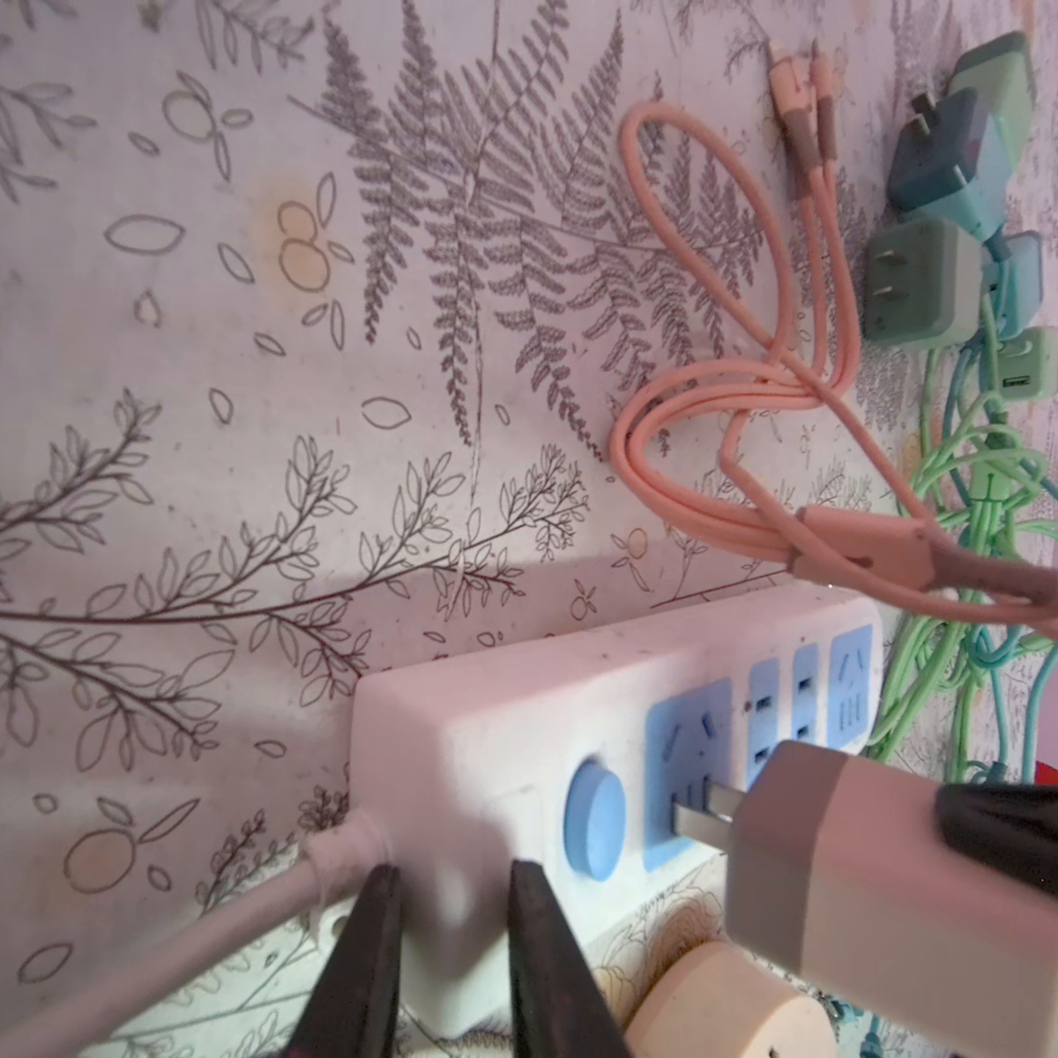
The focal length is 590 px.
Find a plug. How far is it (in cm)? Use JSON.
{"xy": [873, 880], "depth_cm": 9.3}
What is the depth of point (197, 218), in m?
0.091
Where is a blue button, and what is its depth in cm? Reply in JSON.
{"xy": [593, 821], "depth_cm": 10.5}
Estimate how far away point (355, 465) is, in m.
0.110
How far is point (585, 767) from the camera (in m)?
0.107
